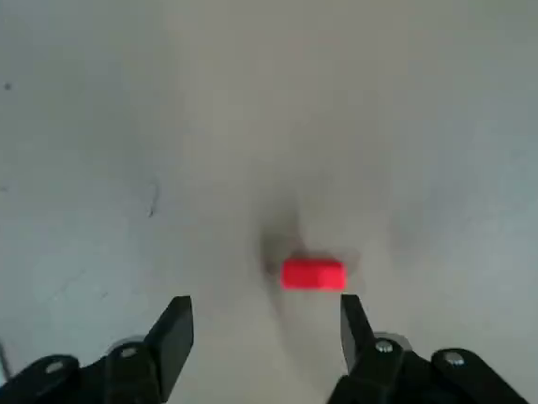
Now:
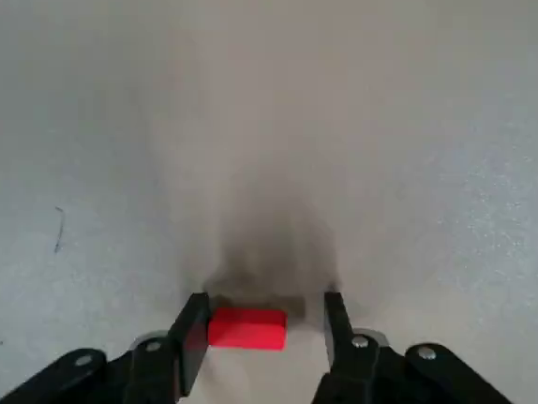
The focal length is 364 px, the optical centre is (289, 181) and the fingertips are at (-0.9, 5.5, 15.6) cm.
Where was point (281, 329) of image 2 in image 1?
[341, 275]
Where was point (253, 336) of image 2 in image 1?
[317, 280]
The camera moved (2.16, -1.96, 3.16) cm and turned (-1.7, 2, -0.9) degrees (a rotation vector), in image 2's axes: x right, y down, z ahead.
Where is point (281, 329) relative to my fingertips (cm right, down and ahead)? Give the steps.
Same point in image 1: (341, 275)
Lens distortion: small
Without the rotation = (341, 275) rotated by (1.7, -2, 0.9) degrees = (326, 264)
Disparity in y = 264 - 329 = -65 px
Pixels from centre = 264 - 181 = 83 px
Depth = (focal length × move down - pixels from centre × move ahead) / disparity = (364 × (-1.96) - 83 × 3.16) / (-65) = (-713.44 - 262.28) / (-65) = -975.72 / (-65) = 15.0 cm
Right of the camera = (x - centre x) × depth / focal length = (281 - 289) × 15.0 / 364 = -0.3 cm
Down from the camera = (y - centre y) × depth / focal length = (329 - 181) × 15.0 / 364 = 6.1 cm
From the fingertips = (right, down, depth) - fingertips = (-0.3, 6.1, 15.0) - (-0.9, 5.5, 15.6) = (0.6, 0.6, -0.6) cm
Between the fingers? yes
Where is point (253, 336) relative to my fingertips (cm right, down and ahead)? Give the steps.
Same point in image 1: (317, 280)
Lens distortion: small
Without the rotation = (317, 280) rotated by (1.7, -2, 0.9) degrees = (303, 269)
Disparity in y = 269 - 336 = -67 px
Pixels from centre = 269 - 181 = 88 px
Depth = (focal length × move down - pixels from centre × move ahead) / disparity = (364 × (-1.96) - 88 × 3.16) / (-67) = (-713.44 - 278.08) / (-67) = -991.52 / (-67) = 14.8 cm
Right of the camera = (x - centre x) × depth / focal length = (253 - 289) × 14.8 / 364 = -1.5 cm
Down from the camera = (y - centre y) × depth / focal length = (336 - 181) × 14.8 / 364 = 6.3 cm
From the fingertips = (right, down, depth) - fingertips = (-1.5, 6.3, 14.8) - (-0.9, 5.5, 15.6) = (-0.6, 0.8, -0.8) cm
Between the fingers? yes
